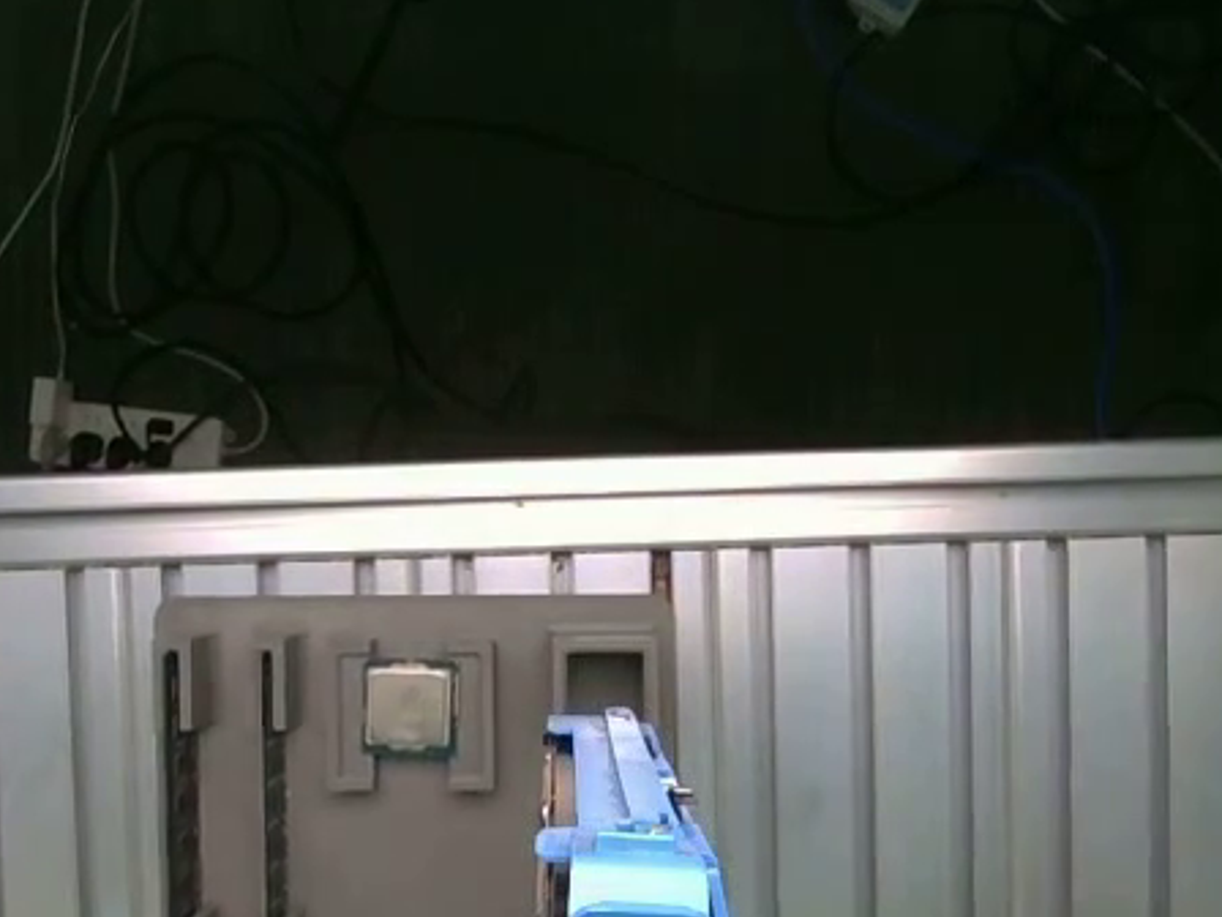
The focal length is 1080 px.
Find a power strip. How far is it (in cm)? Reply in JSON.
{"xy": [132, 432], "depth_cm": 127.5}
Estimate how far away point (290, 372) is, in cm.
127.7
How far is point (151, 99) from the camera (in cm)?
126.9
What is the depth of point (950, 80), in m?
1.255
